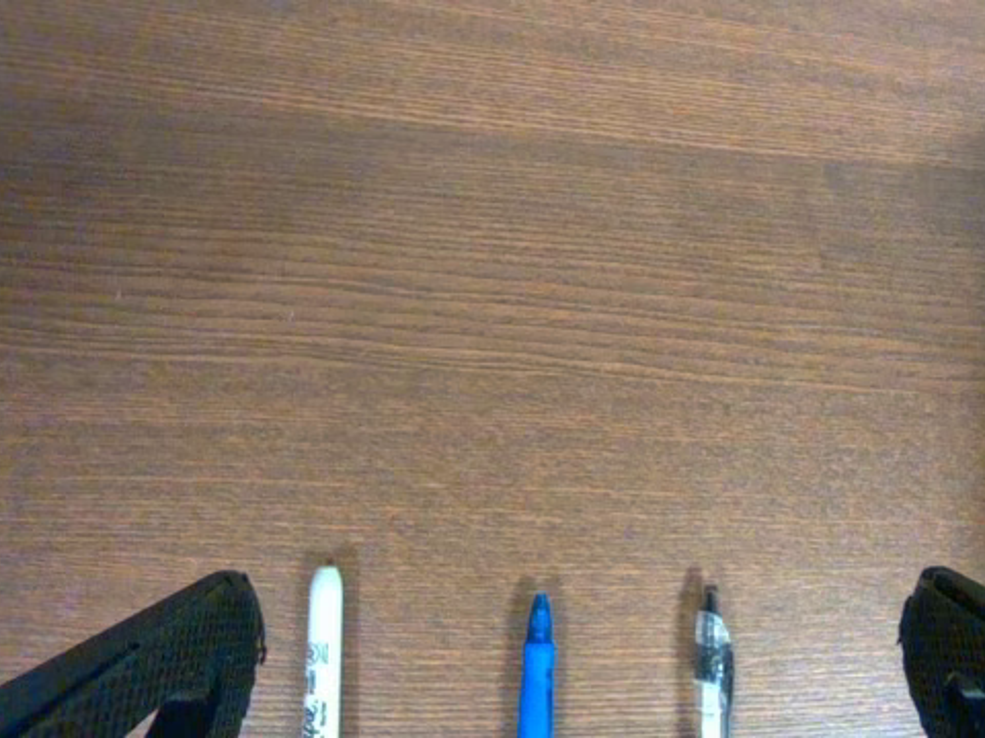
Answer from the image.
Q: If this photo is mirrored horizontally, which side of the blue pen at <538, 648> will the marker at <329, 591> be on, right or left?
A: right
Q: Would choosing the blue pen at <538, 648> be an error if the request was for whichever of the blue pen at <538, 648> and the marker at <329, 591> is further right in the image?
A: no
